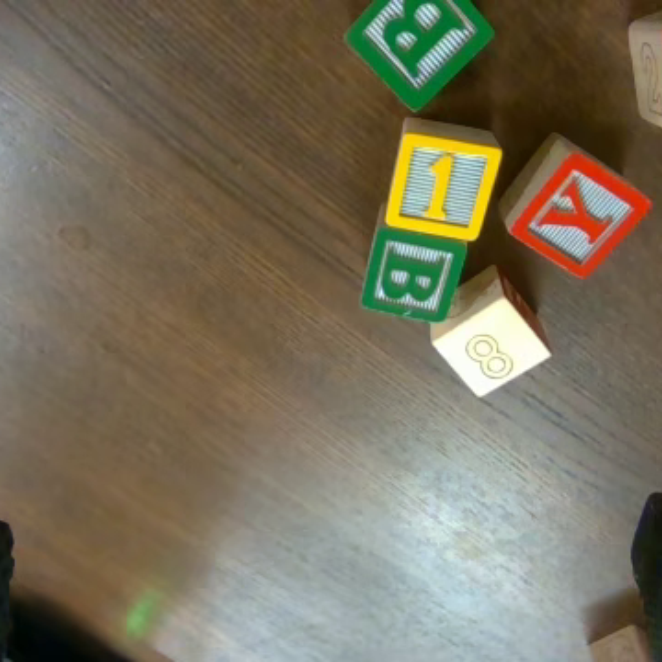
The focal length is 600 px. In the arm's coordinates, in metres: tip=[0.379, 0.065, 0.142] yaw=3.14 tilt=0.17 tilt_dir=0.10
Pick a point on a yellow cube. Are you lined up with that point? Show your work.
Yellow cube: at (447, 155)
Where the gripper would land: (361, 269)
Gap right in the picture ≈ 0.024 m
Gap up in the picture ≈ 0.039 m
Picture right, in the arm's axes = (cos(yaw), sin(yaw)) = (cos(3.14), sin(3.14)) = (-1.000, 0.002)
Picture up, in the arm's axes = (-sin(yaw), cos(yaw)) = (-0.002, -1.000)
Move = gap right × picture right + gap up × picture up = 0.024 × (-1.000, 0.002) + 0.039 × (-0.002, -1.000) = (-0.024, -0.039) m
Goal = tip + move = (0.379, 0.065) + (-0.024, -0.039) = (0.355, 0.026) m
Distance to move = √((-0.024)² + (-0.039)²) = 0.046 m
Lined up (within 0.02 m)? 0.046 ≥ 0.02, so no
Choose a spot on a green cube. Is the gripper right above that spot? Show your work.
Green cube: at (416, 260)
Where the gripper would land: (361, 269)
Gap right in the picture ≈ 0.018 m
Gap up in the picture ≈ 0.005 m
Picture right, in the arm's axes = (cos(yaw), sin(yaw)) = (cos(3.14), sin(3.14)) = (-1.000, 0.002)
Picture up, in the arm's axes = (-sin(yaw), cos(yaw)) = (-0.002, -1.000)
Move = gap right × picture right + gap up × picture up = 0.018 × (-1.000, 0.002) + 0.005 × (-0.002, -1.000) = (-0.018, -0.005) m
Goal = tip + move = (0.379, 0.065) + (-0.018, -0.005) = (0.361, 0.060) m
Distance to move = √((-0.018)² + (-0.005)²) = 0.019 m
Lined up (within 0.02 m)? 0.019 < 0.02, so yes
